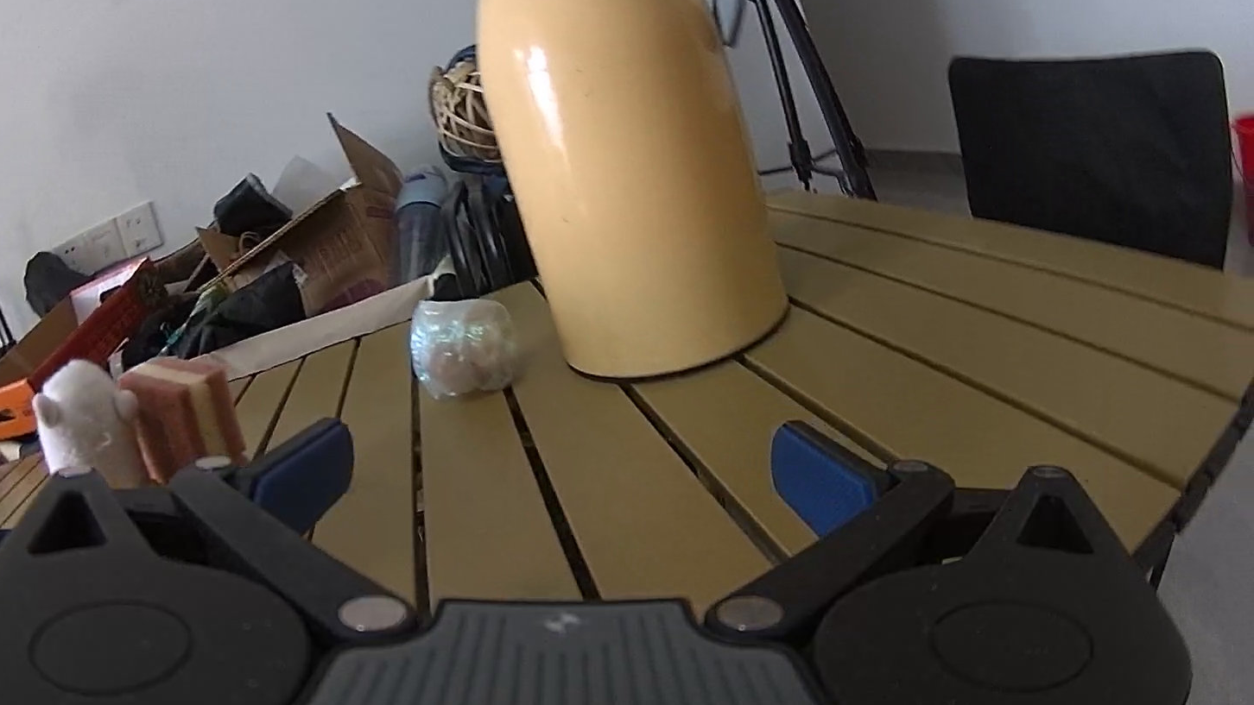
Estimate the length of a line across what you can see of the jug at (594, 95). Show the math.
True span ≈ 13.4 cm
Edge pixels: (488, 109), (731, 78)
Span in the image = √((731 − 488)² + (109 − 78)²) = 245 px
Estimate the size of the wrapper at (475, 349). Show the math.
True span ≈ 7.0 cm
Edge pixels: (409, 349), (522, 349)
Span in the image = 522 − 409 = 113 px
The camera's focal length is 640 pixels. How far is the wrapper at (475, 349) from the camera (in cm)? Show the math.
Distance from the camera = focal length × true span ÷ span in the image = 640 × 7.0 ÷ 113 = 39.6 cm
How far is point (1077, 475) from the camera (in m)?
0.157
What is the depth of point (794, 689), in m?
0.044
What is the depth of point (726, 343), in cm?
33.2
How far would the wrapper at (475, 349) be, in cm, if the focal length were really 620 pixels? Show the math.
Distance from the camera = focal length × true span ÷ span in the image = 620 × 7.0 ÷ 113 = 38.4 cm
